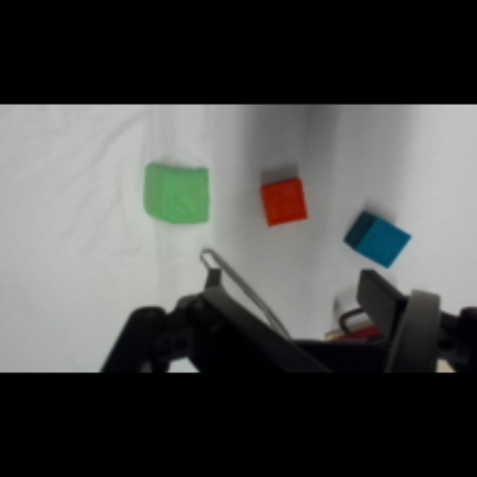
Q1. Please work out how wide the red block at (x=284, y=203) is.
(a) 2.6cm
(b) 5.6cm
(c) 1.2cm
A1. b

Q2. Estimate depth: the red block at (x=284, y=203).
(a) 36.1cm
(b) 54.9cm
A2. a

